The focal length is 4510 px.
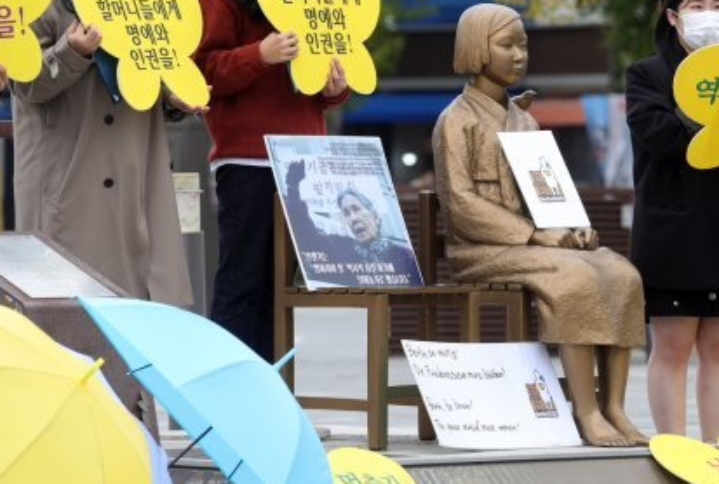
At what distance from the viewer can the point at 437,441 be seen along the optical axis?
1535 centimetres

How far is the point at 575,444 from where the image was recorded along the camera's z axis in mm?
15290

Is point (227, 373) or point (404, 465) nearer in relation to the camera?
point (227, 373)

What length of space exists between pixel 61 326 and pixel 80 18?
1.88 metres

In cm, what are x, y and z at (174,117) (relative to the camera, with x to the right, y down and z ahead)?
(-62, -42, 1516)

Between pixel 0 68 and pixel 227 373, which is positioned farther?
pixel 0 68

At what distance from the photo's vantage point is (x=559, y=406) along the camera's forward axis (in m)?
15.4

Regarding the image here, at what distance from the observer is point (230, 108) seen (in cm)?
1571

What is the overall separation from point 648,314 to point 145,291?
7.37 feet

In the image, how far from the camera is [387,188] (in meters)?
16.3

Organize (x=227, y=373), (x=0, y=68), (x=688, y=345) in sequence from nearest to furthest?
(x=227, y=373) < (x=0, y=68) < (x=688, y=345)

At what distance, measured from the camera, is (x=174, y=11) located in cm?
1485

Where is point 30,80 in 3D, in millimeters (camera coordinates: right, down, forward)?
(-1005, -492, 13775)

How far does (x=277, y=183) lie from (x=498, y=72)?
1068 mm

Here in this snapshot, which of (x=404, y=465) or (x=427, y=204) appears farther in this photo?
(x=427, y=204)

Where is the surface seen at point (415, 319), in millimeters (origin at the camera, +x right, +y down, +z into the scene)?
(406, 565, 32852)

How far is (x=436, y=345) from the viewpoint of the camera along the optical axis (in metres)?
15.1

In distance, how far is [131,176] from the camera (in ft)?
47.7

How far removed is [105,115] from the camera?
47.6 ft

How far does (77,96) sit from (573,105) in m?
64.6

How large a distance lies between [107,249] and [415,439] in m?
2.11

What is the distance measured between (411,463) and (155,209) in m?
1.46

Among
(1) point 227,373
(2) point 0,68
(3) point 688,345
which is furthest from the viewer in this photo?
(3) point 688,345
